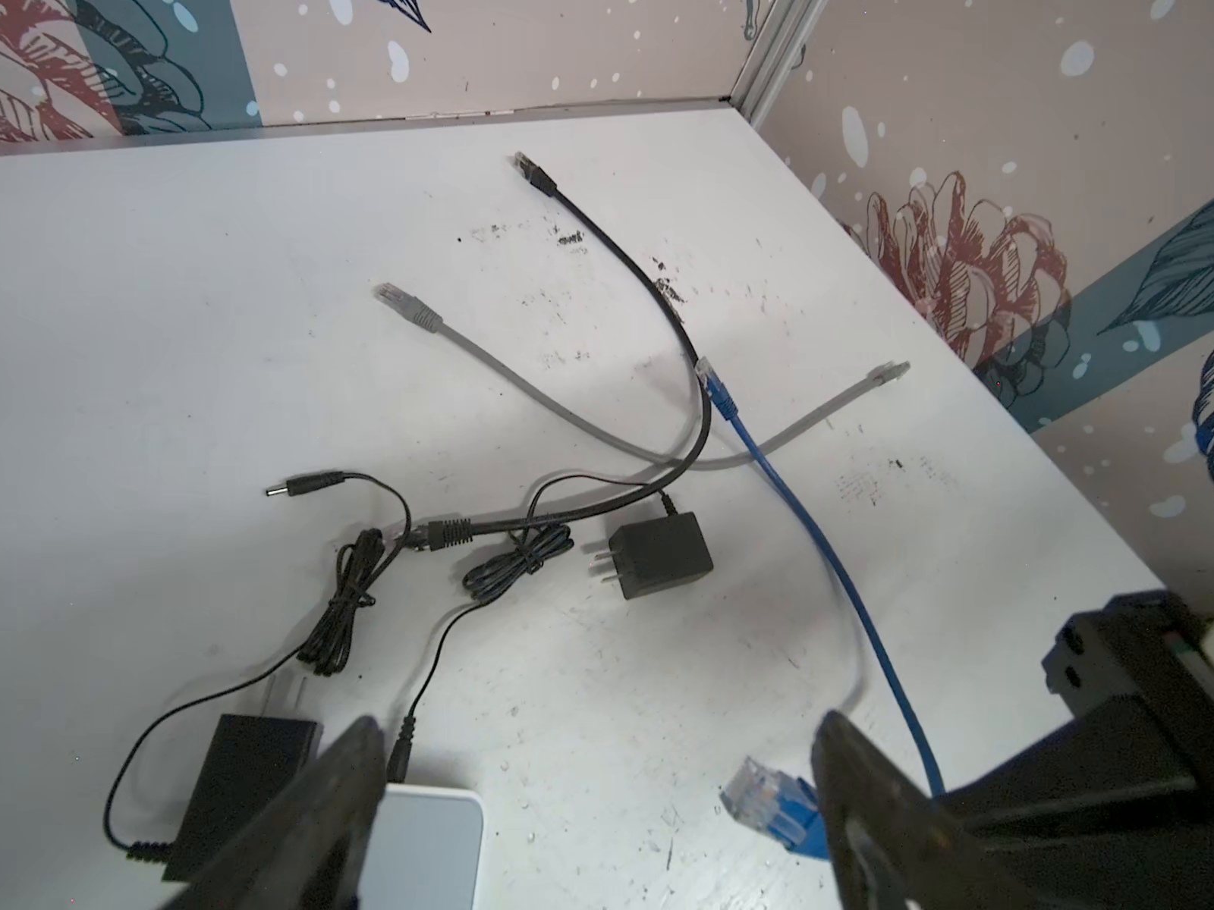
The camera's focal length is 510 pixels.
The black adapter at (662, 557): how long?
5.4 centimeters
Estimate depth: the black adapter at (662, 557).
28.5 centimeters
